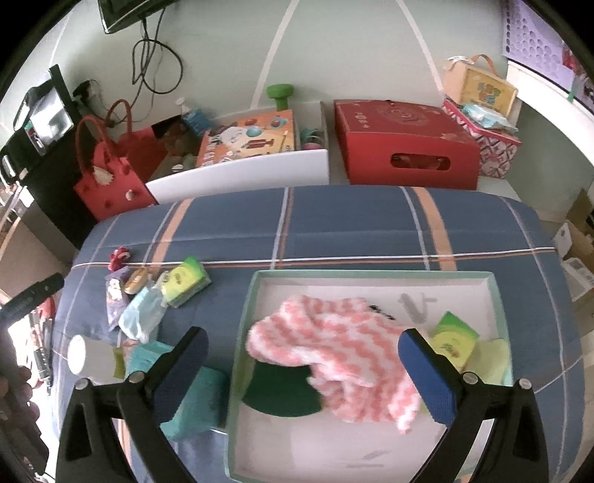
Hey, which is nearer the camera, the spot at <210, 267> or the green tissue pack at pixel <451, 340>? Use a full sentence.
Between the spot at <210, 267> and the green tissue pack at pixel <451, 340>, the lens is nearest to the green tissue pack at pixel <451, 340>.
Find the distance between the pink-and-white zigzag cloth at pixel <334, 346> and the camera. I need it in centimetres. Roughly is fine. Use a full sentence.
The pink-and-white zigzag cloth at pixel <334, 346> appears at a camera distance of 14 centimeters.
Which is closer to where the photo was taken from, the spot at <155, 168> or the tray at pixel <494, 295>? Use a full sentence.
Comparing the spot at <155, 168> and the tray at pixel <494, 295>, the smaller distance from the camera belongs to the tray at pixel <494, 295>.
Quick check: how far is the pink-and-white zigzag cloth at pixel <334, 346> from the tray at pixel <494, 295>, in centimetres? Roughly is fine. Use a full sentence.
The straight-line distance between the pink-and-white zigzag cloth at pixel <334, 346> and the tray at pixel <494, 295> is 22 centimeters.
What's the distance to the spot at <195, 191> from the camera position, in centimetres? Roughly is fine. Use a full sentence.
The range from the camera to the spot at <195, 191> is 44 centimeters.
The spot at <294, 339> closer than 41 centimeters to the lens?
yes
